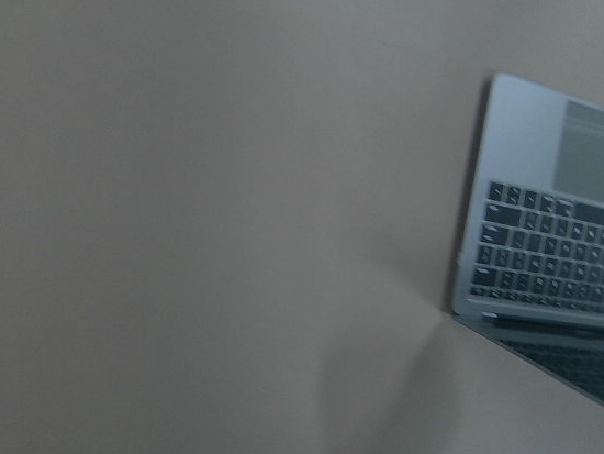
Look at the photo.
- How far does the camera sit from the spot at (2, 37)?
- around 31.0 centimetres
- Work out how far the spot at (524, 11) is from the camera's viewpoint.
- around 46.1 centimetres
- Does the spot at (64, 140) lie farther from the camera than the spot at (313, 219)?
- nope
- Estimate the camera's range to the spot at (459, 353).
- around 44.6 centimetres
